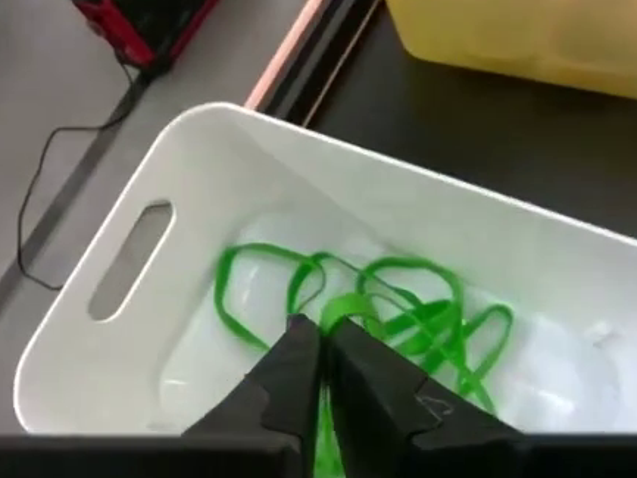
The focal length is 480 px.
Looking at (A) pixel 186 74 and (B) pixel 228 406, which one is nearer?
(B) pixel 228 406

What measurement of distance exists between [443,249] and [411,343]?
0.04 meters

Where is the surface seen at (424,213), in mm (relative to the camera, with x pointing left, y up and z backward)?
(-37, 9, -172)

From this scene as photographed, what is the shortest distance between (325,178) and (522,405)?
0.12 m

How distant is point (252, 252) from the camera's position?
237mm

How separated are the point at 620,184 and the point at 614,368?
81mm

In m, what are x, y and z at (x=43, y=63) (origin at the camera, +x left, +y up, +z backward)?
(1.026, 0.654, -1.705)

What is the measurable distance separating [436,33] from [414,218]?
11.2 cm

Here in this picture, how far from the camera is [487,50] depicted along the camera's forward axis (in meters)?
0.24

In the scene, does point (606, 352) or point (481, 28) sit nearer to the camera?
point (606, 352)

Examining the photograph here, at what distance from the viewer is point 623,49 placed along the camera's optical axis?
20.4 cm

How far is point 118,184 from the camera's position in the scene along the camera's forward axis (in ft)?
4.61

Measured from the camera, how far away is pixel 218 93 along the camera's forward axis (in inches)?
55.95

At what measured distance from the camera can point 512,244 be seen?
0.16 m

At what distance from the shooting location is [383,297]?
0.691 feet

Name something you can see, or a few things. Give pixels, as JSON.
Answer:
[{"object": "green rubber band", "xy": [324, 433]}]

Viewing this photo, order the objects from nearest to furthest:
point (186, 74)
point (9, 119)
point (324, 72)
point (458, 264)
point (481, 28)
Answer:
point (458, 264) < point (481, 28) < point (324, 72) < point (186, 74) < point (9, 119)

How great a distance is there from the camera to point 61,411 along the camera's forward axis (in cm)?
16.3
